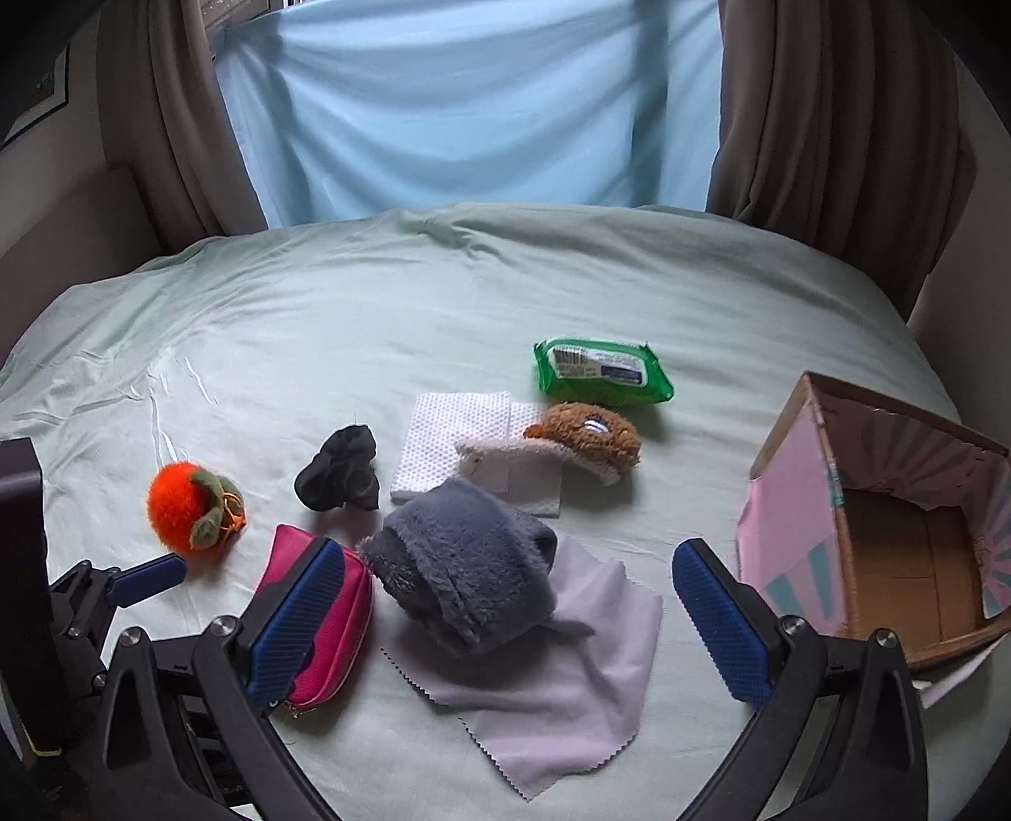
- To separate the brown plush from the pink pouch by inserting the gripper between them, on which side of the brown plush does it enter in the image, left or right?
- left
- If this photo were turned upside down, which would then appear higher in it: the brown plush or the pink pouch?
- the pink pouch
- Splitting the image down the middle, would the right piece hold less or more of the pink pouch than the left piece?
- less
